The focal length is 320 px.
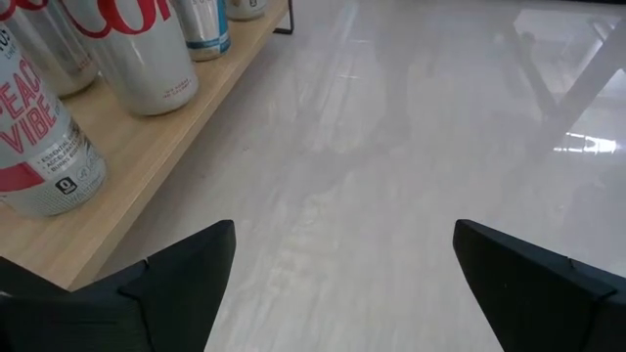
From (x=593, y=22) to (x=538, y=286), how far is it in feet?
1.916

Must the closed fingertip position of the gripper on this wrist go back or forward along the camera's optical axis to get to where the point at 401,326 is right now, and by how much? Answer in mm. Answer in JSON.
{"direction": "forward", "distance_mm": 95}

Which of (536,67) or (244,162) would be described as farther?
(536,67)

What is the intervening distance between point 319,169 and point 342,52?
207 mm

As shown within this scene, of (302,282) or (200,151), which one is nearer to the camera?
(302,282)

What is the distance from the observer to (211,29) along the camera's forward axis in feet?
0.977

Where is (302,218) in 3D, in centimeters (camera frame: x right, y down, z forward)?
(-1.1, 3.2, 25.6)

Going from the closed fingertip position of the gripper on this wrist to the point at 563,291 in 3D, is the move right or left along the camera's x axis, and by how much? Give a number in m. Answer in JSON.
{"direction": "right", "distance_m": 0.041}

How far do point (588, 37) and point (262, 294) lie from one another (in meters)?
0.543

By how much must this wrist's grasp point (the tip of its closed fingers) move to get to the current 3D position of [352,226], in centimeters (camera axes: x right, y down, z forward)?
(1.9, 1.8, 14.2)

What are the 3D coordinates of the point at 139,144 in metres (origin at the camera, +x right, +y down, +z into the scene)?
(-0.134, -0.027, 0.238)

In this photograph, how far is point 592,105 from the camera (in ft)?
1.123

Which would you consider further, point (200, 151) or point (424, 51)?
point (424, 51)

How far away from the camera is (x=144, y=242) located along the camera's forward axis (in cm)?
24.3

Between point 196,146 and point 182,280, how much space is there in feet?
0.844

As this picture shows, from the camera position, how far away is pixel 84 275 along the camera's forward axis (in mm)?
172

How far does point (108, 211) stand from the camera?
0.198 m

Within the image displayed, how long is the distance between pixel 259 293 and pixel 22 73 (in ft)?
0.586

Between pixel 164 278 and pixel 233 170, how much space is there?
228mm

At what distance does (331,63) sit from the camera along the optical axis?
1.314 feet

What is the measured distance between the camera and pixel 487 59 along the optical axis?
1.321 ft

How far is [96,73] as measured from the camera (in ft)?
0.948

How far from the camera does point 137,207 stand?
206 millimetres

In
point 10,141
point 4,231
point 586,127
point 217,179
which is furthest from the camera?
point 586,127

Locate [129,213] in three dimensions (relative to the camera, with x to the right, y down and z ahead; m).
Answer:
(-0.119, 0.022, 0.200)

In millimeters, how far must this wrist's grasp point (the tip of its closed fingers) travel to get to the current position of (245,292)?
137

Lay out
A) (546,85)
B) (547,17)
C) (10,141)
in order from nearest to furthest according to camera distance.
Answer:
(10,141)
(546,85)
(547,17)
